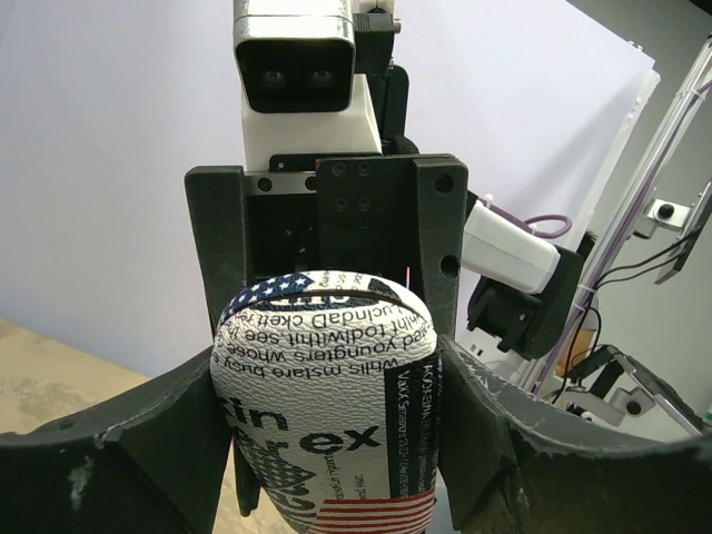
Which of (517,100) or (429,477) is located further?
(517,100)

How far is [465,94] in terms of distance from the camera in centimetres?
71.6

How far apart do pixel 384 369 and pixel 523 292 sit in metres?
0.401

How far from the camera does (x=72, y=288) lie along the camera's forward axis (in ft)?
2.392

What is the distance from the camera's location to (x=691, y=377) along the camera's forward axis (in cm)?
199.8

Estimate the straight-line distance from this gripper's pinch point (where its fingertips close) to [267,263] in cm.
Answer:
6.1

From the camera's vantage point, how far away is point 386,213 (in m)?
0.183

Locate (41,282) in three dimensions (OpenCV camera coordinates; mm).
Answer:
(-542, 19, 724)

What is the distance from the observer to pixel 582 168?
2.553 feet

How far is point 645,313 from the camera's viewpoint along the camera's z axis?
1889 mm

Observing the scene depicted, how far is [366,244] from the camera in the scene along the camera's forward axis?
186mm

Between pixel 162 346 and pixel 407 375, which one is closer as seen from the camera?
pixel 407 375

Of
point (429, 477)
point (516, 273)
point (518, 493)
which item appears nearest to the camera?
point (518, 493)

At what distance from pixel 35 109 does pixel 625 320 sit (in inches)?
83.44

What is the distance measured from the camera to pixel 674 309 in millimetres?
1909

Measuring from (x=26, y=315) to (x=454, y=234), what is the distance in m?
0.831

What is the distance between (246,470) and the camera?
129 mm

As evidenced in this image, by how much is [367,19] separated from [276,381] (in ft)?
0.413

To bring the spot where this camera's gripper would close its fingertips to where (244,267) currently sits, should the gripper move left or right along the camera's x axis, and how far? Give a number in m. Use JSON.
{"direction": "left", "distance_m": 0.036}

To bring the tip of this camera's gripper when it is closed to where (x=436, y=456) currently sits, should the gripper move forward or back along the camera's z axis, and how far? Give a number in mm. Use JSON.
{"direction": "back", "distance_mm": 27}

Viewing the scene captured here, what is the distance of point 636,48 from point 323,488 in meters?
0.890

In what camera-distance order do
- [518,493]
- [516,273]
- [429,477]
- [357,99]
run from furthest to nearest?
1. [516,273]
2. [357,99]
3. [429,477]
4. [518,493]

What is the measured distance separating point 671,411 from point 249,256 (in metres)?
0.631

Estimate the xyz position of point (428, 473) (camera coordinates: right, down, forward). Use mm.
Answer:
(19, 57, 120)

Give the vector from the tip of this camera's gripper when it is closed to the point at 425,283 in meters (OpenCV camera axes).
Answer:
(0.033, -0.020, 0.020)

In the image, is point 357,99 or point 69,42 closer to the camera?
point 357,99

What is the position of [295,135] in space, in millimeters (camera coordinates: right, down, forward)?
(-28, -57, 183)
